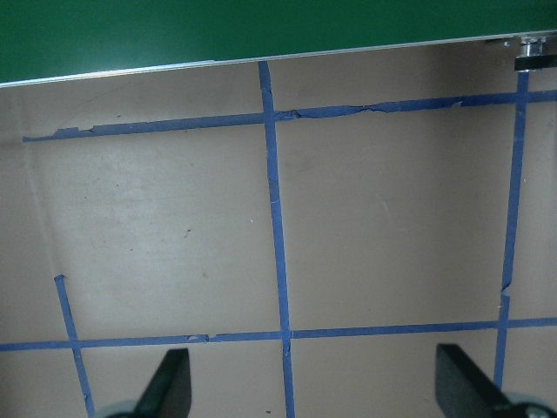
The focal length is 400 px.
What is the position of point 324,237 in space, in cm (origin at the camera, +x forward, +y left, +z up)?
(42.8, -4.6, -3.0)

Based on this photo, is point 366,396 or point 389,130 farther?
point 366,396

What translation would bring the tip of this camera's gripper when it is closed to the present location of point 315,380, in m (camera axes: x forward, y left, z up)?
(0.318, -0.030, -0.145)

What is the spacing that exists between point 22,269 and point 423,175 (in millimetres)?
446

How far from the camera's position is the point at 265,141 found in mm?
401

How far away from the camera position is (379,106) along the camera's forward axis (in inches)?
15.27

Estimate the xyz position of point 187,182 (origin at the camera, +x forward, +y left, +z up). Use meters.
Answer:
(0.416, 0.095, 0.027)

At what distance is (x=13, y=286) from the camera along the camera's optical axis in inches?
18.04

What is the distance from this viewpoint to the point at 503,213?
0.413 m

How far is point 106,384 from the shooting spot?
491 mm

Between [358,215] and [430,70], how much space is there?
6.08 inches

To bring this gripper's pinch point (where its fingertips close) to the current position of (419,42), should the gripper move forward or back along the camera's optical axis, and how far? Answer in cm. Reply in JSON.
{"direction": "forward", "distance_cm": 14.2}

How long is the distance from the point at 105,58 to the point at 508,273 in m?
0.438

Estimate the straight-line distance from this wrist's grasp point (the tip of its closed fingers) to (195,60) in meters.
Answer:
0.241

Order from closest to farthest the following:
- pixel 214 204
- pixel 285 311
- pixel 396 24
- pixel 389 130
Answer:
pixel 396 24 < pixel 389 130 < pixel 214 204 < pixel 285 311

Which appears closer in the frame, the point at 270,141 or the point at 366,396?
the point at 270,141

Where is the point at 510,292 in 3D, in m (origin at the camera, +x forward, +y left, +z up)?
(0.436, -0.249, -0.090)

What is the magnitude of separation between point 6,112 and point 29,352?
281 millimetres

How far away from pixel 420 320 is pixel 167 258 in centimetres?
28.8

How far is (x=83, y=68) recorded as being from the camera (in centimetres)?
31.6

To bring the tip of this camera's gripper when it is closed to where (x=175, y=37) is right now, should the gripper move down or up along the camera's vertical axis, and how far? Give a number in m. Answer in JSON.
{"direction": "up", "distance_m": 0.188}

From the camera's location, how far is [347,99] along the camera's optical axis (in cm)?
38.7

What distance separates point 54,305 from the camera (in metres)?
0.463

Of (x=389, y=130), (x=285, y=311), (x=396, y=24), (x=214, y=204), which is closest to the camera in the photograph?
(x=396, y=24)

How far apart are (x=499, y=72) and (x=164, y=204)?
1.152ft

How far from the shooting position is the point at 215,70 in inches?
15.13

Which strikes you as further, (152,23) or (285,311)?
(285,311)
